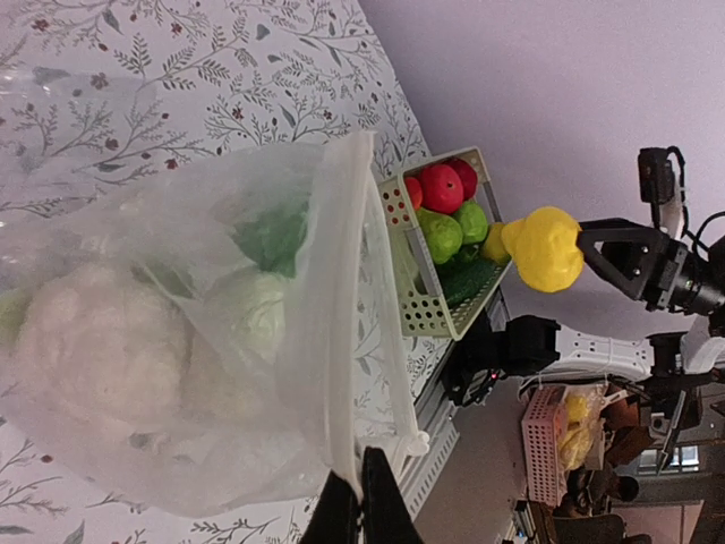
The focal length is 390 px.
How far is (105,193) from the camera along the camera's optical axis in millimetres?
245

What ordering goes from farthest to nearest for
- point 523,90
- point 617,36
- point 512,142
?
point 512,142 → point 523,90 → point 617,36

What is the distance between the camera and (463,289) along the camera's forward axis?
498 mm

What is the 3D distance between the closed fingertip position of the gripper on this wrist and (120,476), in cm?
23.7

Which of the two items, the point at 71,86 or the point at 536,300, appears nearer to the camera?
the point at 71,86

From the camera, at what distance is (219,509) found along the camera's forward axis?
26.6 cm

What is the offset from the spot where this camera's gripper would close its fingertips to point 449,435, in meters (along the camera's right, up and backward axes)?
(0.137, -0.205, -0.447)

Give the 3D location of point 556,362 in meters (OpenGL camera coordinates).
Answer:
(0.285, -0.137, -0.496)

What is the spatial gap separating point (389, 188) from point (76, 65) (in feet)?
1.094

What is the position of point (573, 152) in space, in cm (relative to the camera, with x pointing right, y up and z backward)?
(37.0, 19.7, -57.6)

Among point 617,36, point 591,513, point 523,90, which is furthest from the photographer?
point 591,513

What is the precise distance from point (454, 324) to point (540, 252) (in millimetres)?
179

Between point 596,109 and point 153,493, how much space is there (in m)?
0.754

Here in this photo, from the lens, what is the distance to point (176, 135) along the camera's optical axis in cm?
29.8

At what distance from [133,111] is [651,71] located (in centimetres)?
69.5

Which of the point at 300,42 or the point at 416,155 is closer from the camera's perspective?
the point at 300,42

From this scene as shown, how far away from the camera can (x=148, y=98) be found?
0.279 metres

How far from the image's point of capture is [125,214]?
25.4cm

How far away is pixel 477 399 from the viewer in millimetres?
614

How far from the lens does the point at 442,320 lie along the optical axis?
42.5cm

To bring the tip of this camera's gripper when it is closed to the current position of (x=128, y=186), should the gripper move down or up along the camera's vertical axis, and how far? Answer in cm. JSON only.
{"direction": "up", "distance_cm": 11.4}

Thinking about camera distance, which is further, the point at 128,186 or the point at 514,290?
the point at 514,290

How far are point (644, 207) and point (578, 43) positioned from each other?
0.999 feet

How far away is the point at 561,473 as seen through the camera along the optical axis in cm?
74.8

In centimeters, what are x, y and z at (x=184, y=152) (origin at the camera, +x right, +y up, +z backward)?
(-15.2, 9.9, -30.3)

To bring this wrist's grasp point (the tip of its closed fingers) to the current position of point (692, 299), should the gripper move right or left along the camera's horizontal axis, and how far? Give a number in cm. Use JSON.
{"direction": "right", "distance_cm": 33.6}

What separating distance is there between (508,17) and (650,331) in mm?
675
